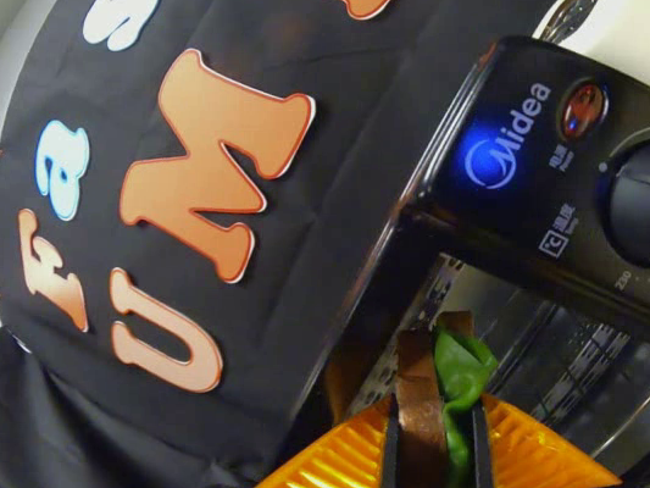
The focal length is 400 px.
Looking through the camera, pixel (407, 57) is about 50.8 cm away.
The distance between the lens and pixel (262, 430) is 78.5 cm.
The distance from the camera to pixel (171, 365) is 80.3 cm.
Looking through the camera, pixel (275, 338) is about 69.5 cm away.
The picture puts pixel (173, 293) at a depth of 73.6 cm.
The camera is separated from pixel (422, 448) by 10.4 cm.
